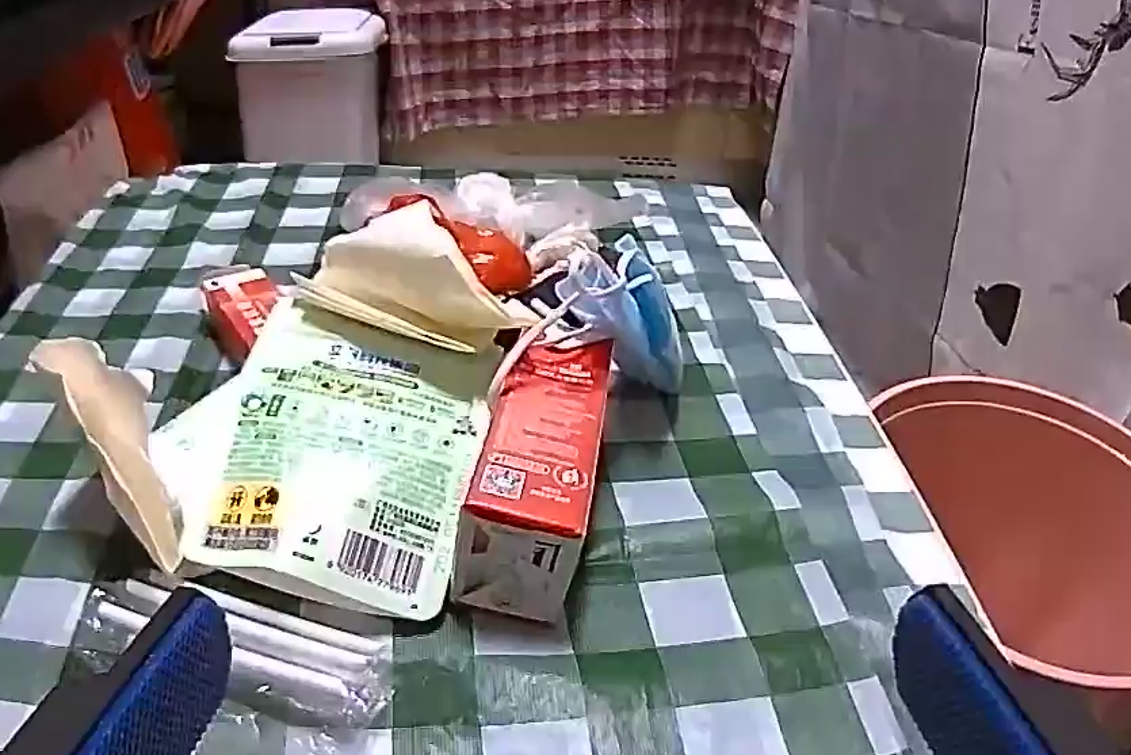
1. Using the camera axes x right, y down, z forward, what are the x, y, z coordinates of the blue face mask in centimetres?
(2.2, -2.2, 34.1)
